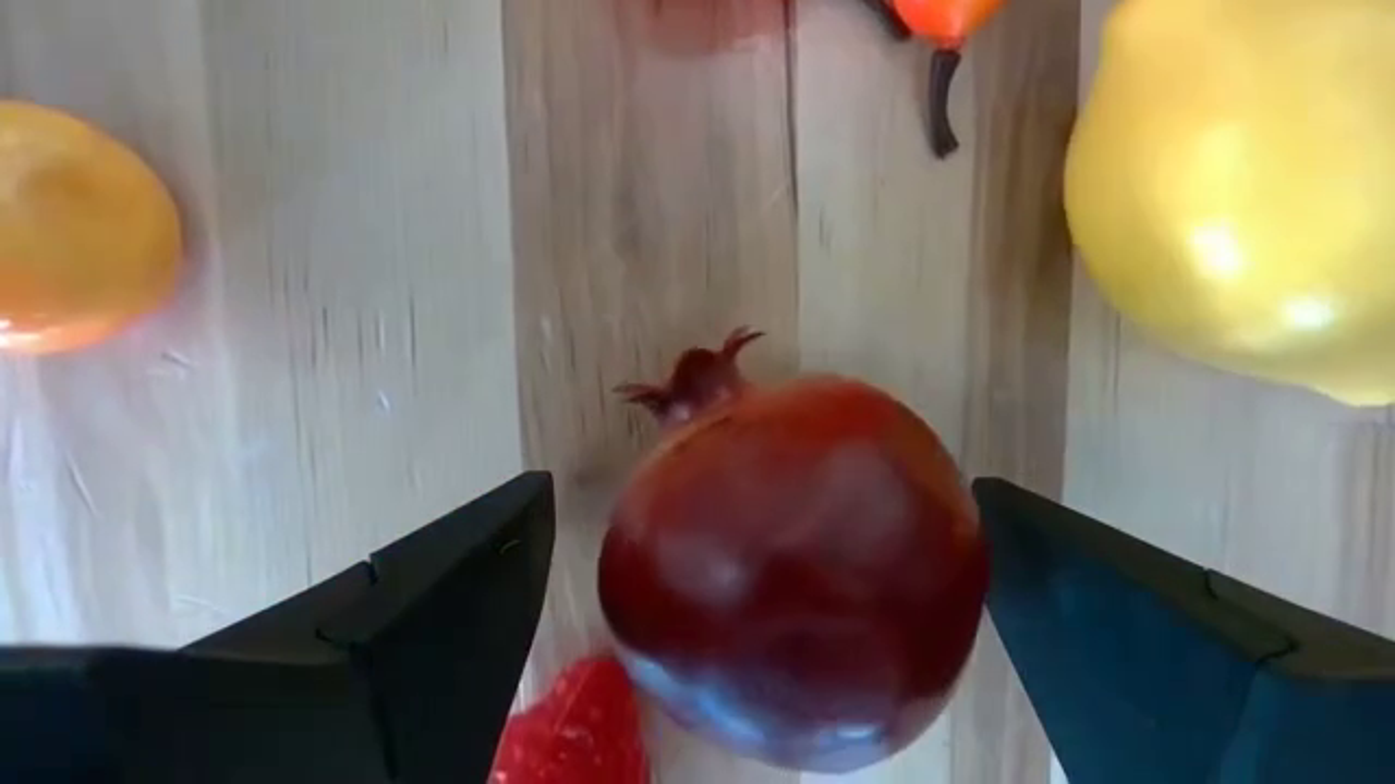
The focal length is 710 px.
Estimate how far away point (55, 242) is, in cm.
8.5
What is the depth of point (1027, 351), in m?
0.113
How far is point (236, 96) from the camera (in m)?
0.103
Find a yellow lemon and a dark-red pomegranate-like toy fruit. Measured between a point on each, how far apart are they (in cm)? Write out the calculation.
Yellow lemon: pixel (1243, 184), depth ≈ 7.7 cm
Dark-red pomegranate-like toy fruit: pixel (790, 571), depth ≈ 7.3 cm
Offset in the image plane ≈ 6.6 cm
Depth offset = 7.7 - 7.3 = 0.4 cm
Distance = √(offset in the image plane² + depth offset²) = √(6.6² + 0.4²) = 6.6 cm
